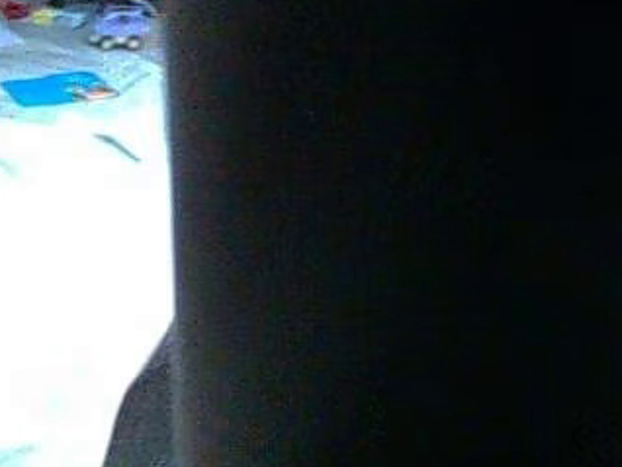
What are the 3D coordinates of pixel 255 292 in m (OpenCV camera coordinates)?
(-0.005, 0.005, 0.067)

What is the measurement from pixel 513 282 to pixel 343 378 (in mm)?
16

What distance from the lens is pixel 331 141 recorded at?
61 mm

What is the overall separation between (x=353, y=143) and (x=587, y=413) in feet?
0.094

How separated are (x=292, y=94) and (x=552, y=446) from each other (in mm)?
35

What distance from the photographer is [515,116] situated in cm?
5.9

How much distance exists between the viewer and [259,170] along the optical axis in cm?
6.2

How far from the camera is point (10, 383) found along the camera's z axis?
3.858 ft

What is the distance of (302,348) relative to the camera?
0.221 ft

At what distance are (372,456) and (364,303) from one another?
0.047 ft

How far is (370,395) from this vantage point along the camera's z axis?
0.221ft

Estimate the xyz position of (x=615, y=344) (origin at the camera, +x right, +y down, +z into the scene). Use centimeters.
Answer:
(2.3, 0.8, 6.4)

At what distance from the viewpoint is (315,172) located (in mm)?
62

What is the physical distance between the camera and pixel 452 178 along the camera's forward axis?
0.198ft

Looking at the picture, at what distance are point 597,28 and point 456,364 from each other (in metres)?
0.027

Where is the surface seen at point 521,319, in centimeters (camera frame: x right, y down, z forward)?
(1.6, 0.7, 6.3)

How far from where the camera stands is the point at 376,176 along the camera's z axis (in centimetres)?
6.1
